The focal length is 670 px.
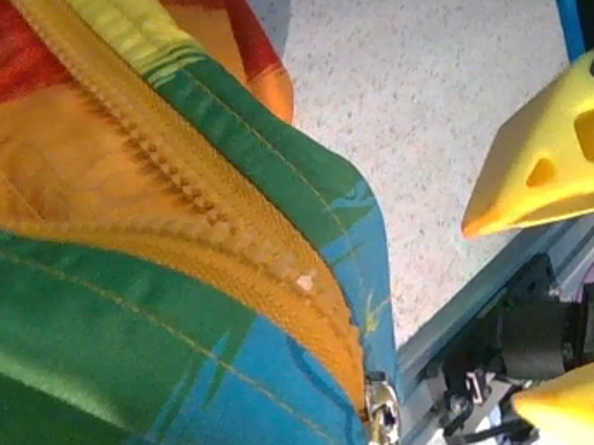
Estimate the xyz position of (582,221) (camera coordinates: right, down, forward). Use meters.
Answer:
(0.285, -0.001, 0.652)

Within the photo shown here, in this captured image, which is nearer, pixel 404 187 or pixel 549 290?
pixel 404 187

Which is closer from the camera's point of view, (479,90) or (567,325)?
(567,325)

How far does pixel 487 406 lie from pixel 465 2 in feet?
1.014

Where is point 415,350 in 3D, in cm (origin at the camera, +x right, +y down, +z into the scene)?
(8.1, 8.8, 45.1)

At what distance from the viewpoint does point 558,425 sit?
0.414 feet

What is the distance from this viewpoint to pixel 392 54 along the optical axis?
456 millimetres

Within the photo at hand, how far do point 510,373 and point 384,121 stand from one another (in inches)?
8.44

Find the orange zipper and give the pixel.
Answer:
(251, 254)

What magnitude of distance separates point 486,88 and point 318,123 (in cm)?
20.1

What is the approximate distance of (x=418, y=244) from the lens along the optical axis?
46.1 cm

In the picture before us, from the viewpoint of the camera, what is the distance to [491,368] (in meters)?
0.498

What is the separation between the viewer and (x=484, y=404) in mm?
487

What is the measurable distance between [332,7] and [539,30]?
28.1cm

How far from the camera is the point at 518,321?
488mm

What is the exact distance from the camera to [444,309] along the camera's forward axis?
0.476 m

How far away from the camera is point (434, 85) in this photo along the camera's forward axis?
1.594 feet

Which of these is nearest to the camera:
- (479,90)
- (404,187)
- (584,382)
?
(584,382)
